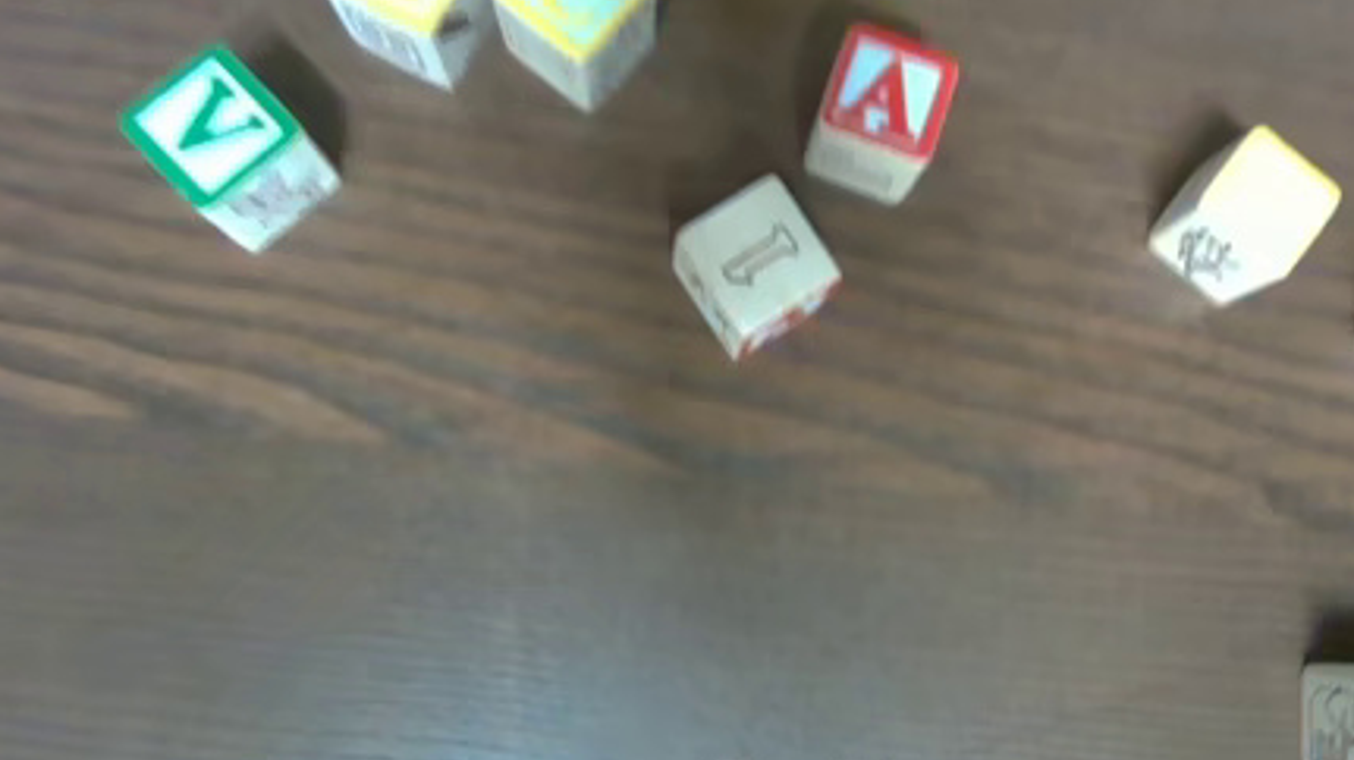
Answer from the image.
> Let's figure out how wide the wooden cube @ (890, 89) is. A rough figure will do.
3 centimetres.
> Tell me how far it is between the wooden cube @ (890, 89) and the block @ (227, 149).
1: 10 centimetres
2: 16 centimetres
3: 6 centimetres
2
